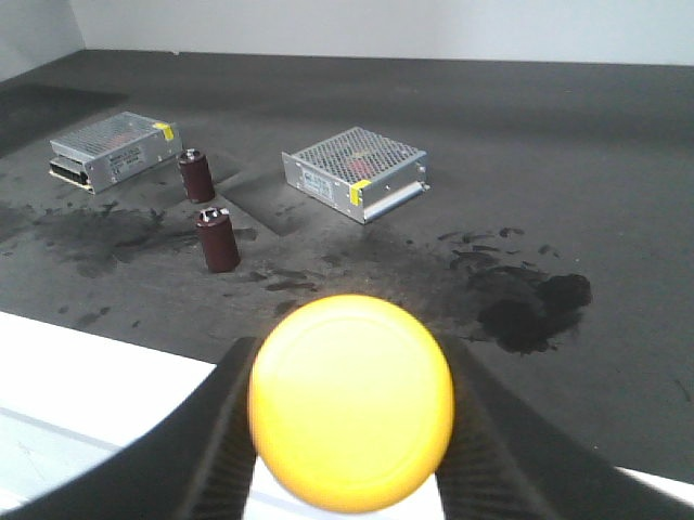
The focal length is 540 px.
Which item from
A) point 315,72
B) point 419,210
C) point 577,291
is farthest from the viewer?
point 315,72

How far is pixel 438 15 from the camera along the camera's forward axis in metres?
0.902

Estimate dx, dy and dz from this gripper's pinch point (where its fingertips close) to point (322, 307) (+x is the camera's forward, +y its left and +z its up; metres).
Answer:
(-0.013, 0.005, 0.017)

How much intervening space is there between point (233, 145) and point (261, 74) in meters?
0.299

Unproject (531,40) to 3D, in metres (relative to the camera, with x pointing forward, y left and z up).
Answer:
(0.878, -0.301, 0.330)

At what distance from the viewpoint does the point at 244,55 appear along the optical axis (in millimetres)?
1056

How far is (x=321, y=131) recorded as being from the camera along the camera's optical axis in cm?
71.8

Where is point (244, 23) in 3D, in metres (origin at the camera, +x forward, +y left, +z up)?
(1.031, 0.196, 0.421)

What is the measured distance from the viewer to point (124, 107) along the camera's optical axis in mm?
854

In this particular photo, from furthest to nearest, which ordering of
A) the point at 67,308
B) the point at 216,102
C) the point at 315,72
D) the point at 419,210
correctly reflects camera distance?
the point at 315,72 → the point at 216,102 → the point at 419,210 → the point at 67,308

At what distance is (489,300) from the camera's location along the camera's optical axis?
0.422m

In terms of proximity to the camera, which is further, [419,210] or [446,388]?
[419,210]

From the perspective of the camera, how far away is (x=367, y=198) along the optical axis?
51.8cm

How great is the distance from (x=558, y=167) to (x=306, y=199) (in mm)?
279

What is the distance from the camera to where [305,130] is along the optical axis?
0.726m

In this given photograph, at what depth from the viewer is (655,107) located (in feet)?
2.301

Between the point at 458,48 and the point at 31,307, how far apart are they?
76.0 centimetres

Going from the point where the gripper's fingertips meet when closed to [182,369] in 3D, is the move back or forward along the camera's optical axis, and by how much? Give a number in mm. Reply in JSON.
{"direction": "forward", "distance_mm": 235}

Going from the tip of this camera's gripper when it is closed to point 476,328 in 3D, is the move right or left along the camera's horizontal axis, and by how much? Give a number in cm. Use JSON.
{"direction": "right", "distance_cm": 9.6}

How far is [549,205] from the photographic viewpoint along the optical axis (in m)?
0.528

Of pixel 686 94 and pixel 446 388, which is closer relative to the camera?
pixel 446 388

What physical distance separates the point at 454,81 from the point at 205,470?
84.2 cm

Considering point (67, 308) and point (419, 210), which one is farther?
point (419, 210)

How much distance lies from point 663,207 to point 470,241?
190 mm

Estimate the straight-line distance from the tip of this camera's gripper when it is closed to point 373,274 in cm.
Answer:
33.8

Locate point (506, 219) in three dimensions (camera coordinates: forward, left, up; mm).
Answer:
(512, -153, 22)

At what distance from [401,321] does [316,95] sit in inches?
30.35
